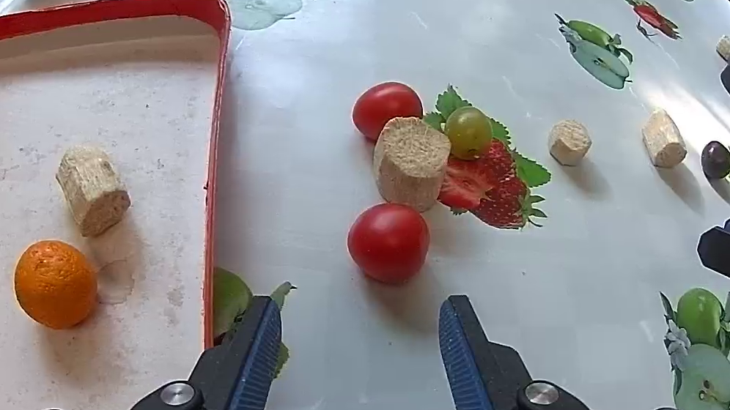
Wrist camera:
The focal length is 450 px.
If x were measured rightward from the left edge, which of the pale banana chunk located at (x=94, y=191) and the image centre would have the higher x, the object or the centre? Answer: The centre
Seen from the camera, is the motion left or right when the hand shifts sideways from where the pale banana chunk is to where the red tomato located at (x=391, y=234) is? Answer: Right
